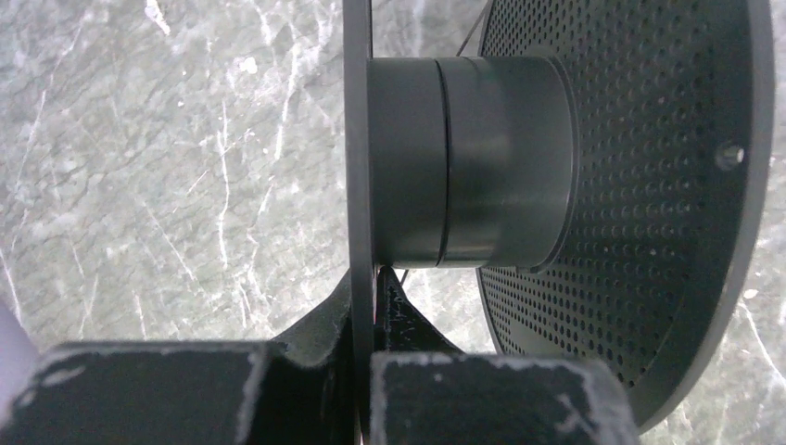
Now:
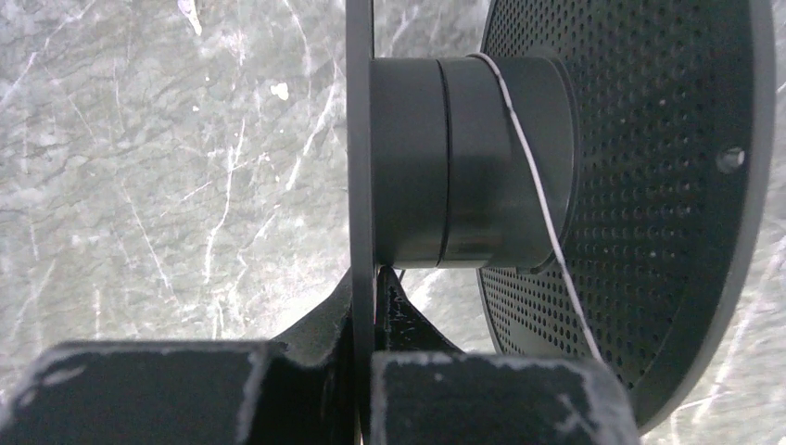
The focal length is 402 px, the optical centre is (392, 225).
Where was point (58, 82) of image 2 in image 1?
[67, 112]
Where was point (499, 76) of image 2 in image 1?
moved
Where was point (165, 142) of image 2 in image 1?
[162, 142]
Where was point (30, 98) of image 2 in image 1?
[49, 132]
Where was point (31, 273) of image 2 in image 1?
[81, 291]
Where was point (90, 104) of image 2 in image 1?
[95, 124]
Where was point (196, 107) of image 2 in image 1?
[180, 102]
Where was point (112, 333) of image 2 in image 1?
[156, 334]
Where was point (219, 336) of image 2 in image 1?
[247, 320]
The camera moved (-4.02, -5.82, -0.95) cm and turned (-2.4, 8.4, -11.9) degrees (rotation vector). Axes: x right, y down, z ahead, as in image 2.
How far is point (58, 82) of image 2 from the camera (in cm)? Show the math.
Match in image 1: (67, 112)
Lens distortion: small
Corrected for the turn = (67, 112) rotated by (2.4, -8.4, 11.9) degrees = (-12, -6)
Disparity in y = -6 − 82 = -88 px
Pixels from centre = -6 − 225 = -231 px
Depth = (focal length × move down − pixels from centre × move ahead) ÷ disparity = (402 × (-5.82) − (-231) × (-0.95)) ÷ (-88) = (-2339.64 − 219.45) ÷ (-88) = -2559.09 ÷ (-88) = 29.1 cm
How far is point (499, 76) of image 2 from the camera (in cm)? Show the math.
Match in image 1: it moved, so can't triangulate
Depth by eye ≈ 12.7 cm
